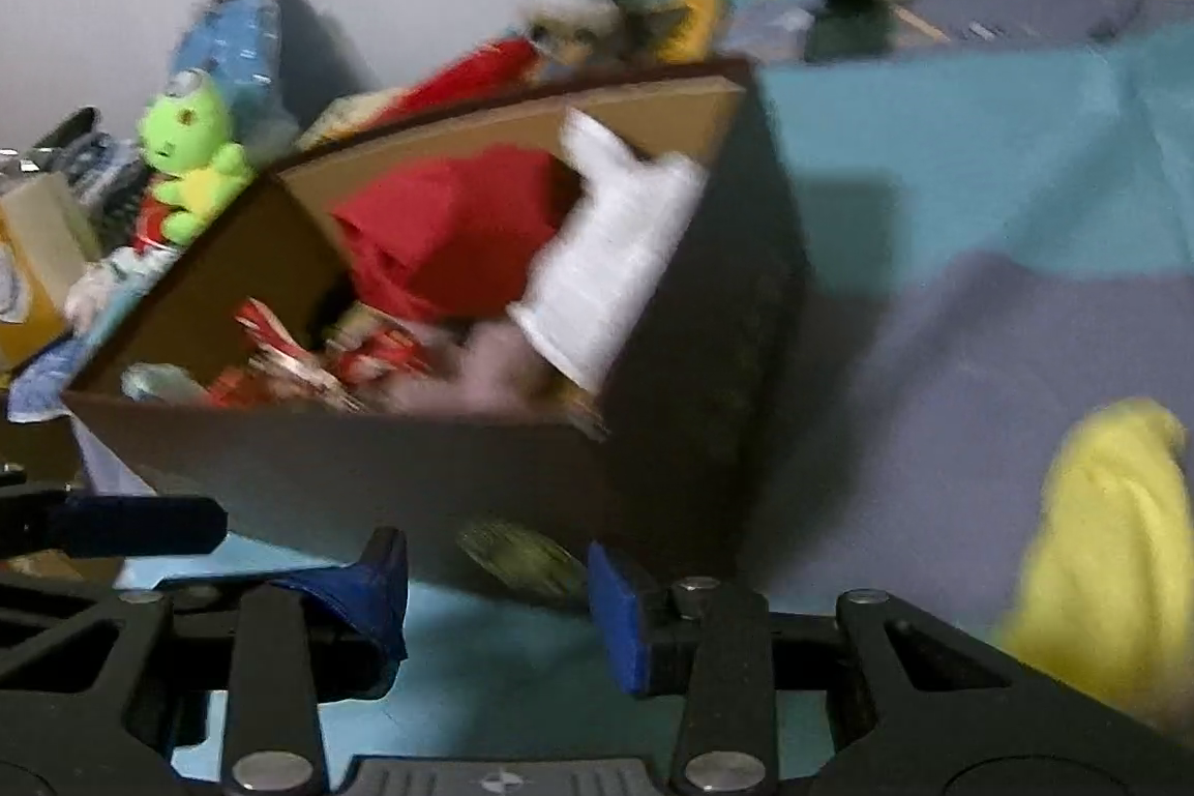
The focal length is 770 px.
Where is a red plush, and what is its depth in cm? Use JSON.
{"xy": [444, 237], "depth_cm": 30.3}
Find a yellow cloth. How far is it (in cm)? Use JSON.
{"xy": [1105, 612], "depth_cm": 13.8}
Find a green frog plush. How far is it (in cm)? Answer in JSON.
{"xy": [185, 130], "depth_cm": 71.4}
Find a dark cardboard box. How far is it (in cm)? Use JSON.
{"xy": [662, 480], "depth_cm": 19.9}
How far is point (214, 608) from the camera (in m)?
0.099
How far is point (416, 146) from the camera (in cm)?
40.7
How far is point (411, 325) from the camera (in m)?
0.337
